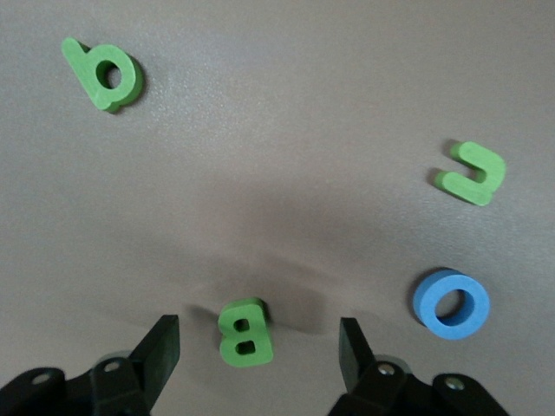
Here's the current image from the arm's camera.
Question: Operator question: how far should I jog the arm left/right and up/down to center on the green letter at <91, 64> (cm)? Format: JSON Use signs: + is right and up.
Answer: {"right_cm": -7.0, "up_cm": 12.6}

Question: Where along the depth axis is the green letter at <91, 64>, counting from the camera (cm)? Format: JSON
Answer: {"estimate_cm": 14.2}

